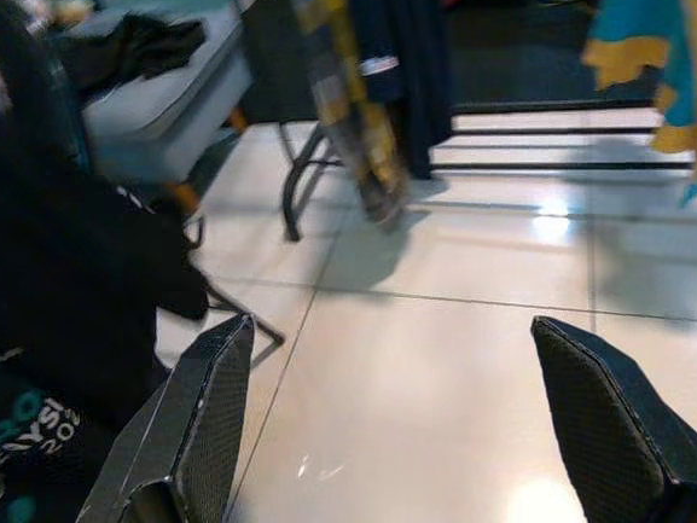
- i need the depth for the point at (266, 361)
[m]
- The depth is 0.939 meters.
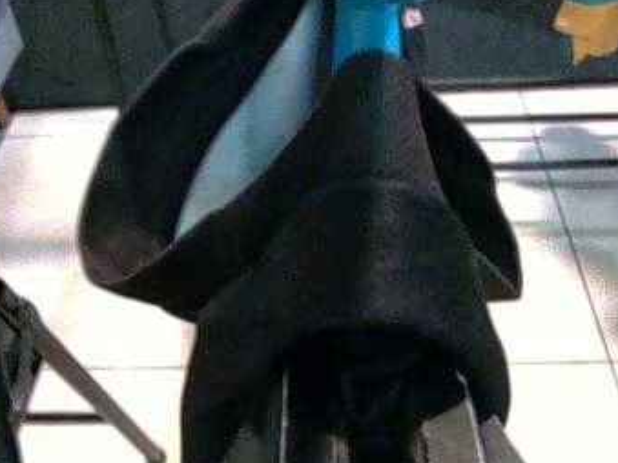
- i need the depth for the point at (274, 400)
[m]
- The depth is 0.076 meters.
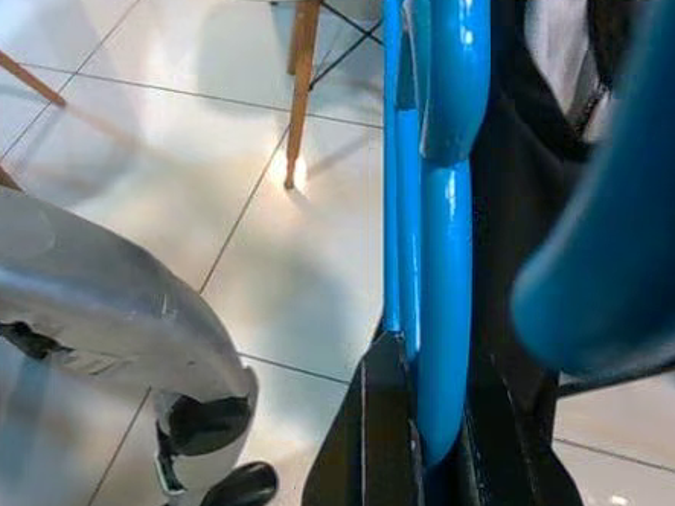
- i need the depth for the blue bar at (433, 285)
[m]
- The depth is 0.069 meters.
